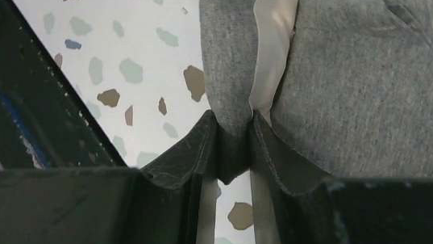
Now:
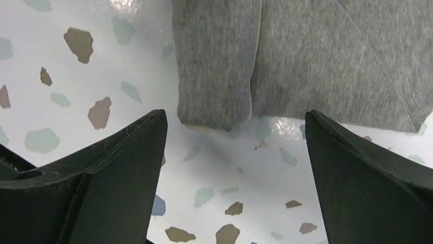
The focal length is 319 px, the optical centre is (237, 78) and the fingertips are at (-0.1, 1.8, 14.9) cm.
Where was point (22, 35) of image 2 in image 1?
[152, 65]
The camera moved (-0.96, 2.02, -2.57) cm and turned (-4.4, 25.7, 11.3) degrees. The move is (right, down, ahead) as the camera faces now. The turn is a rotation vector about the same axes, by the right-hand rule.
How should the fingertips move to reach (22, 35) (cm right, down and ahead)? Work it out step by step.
In image 1: (152, 65)
Lens distortion: small
Without the rotation = (152, 65) rotated by (4.4, -25.7, -11.3) degrees = (-41, 72)
Shift in x = -41 - 22 = -63 px
Pixels from centre = -41 - 237 = -278 px
Depth = (focal length · move right - pixels from centre · move ahead) / shift = (319 · (-0.96) - (-278) · (-2.57)) / (-63) = (-306.24 - 714.46) / (-63) = -1020.7 / (-63) = 16.2 cm
Right of the camera ≈ -11.1 cm
Down from the camera ≈ -2.2 cm
From the fingertips = (right, down, depth) - fingertips = (-11.1, -2.2, 16.2) - (-0.1, 1.8, 14.9) = (-11.0, -4.0, 1.3) cm
Would closing now pinch that exact spot? no
